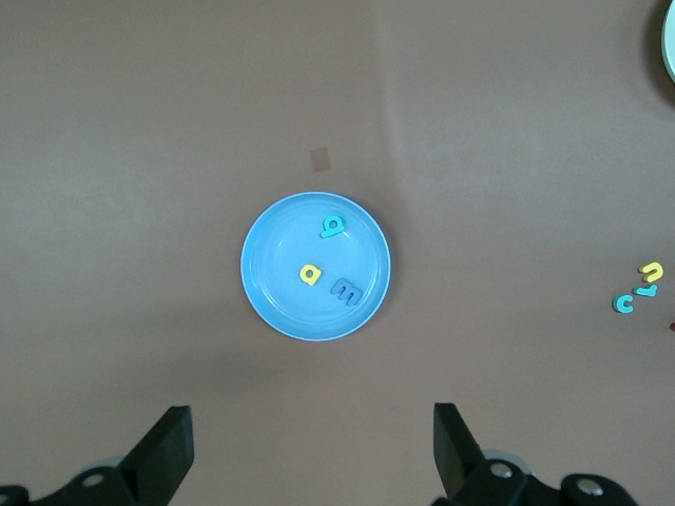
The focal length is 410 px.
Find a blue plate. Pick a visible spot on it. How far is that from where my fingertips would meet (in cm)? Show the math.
Where the fingertips would meet: at (315, 412), depth ≈ 16.4 cm
Blue plate: at (314, 255), depth ≈ 55.4 cm
Ahead = object depth - fingertip depth = 55.4 - 16.4 = 39.0 cm
Right of the fingertips ≈ -2.5 cm
Down from the fingertips ≈ -6.5 cm
Straight-line distance = √(ahead² + right² + down²) = √(39.0² + (-2.5)² + (-6.5)²) = 39.6 cm
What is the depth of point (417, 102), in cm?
53.9
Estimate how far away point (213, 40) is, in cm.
53.7
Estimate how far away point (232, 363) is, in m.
0.575
